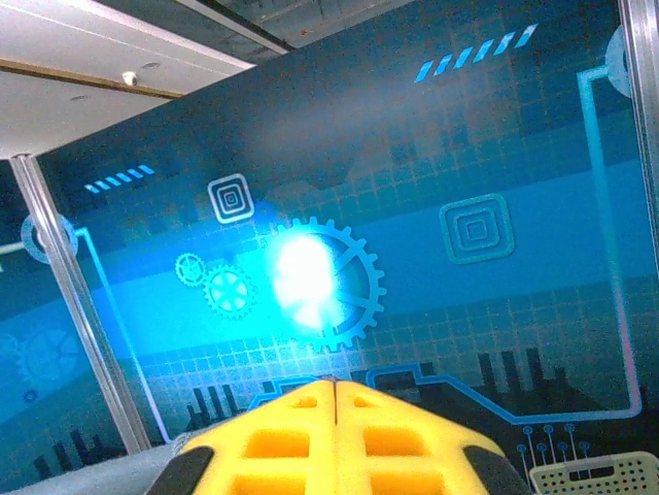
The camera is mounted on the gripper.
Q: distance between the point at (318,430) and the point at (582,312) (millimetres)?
767mm

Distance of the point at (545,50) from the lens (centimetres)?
61.5cm

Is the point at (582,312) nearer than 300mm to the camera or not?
no

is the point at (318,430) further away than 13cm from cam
no

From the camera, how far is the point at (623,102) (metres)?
0.603m

